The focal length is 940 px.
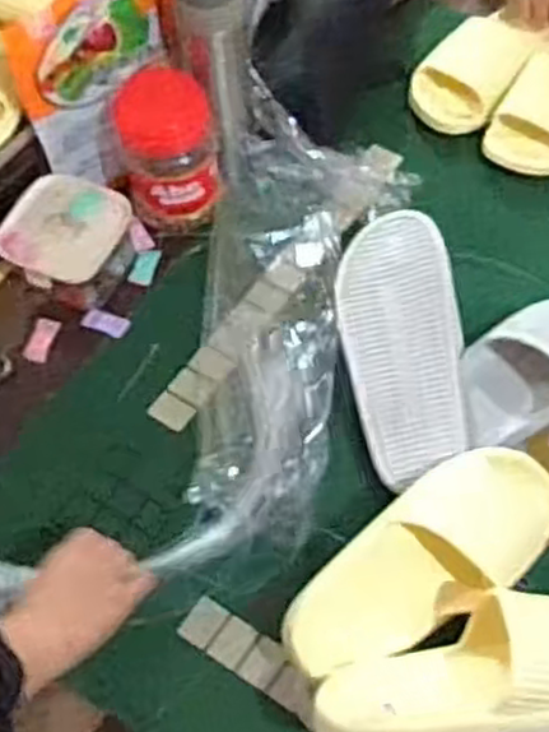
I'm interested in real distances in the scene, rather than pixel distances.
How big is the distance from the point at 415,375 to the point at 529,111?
33.5cm

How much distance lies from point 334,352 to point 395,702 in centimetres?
32.8

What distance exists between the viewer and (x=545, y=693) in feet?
2.01

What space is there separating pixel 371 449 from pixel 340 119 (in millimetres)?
397

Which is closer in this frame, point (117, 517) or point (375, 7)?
point (117, 517)

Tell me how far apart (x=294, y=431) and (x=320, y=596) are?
160 millimetres

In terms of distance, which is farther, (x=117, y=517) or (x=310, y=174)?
(x=310, y=174)

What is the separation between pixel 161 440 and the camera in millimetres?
851

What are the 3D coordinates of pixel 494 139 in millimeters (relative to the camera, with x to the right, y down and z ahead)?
(227, -232, 984)

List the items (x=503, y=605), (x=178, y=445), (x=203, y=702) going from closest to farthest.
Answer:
1. (x=503, y=605)
2. (x=203, y=702)
3. (x=178, y=445)

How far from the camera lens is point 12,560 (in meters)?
0.76

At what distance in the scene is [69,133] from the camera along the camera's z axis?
917 millimetres

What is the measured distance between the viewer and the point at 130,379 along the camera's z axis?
2.912 ft

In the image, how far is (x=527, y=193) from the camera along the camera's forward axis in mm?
966

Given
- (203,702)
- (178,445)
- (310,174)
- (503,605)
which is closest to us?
(503,605)

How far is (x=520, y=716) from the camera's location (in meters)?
0.60

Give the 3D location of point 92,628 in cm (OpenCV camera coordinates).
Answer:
(-13.0, 18.7, 67.0)

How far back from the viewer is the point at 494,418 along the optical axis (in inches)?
32.01

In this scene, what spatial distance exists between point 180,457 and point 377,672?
0.877 ft

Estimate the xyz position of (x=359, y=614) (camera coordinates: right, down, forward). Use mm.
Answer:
(65, 190, 710)

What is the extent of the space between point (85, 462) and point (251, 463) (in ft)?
0.49

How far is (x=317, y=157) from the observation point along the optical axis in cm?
95.1

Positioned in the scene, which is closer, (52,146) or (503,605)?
(503,605)
